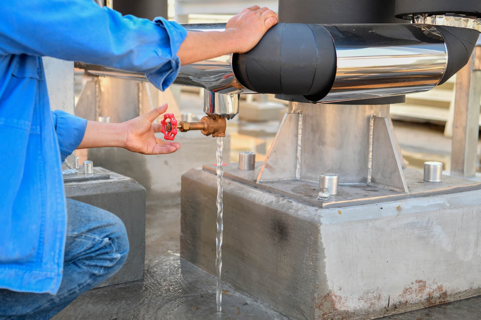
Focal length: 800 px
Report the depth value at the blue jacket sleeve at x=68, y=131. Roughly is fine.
Approximately 245 centimeters.
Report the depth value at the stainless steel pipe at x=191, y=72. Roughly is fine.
Approximately 276 centimeters.
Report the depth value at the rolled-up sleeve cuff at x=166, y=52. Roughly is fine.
Approximately 217 centimeters.
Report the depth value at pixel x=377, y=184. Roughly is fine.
Approximately 321 centimeters.
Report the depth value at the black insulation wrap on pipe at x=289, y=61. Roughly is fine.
Approximately 252 centimeters.
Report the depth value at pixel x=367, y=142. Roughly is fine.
Approximately 324 centimeters.
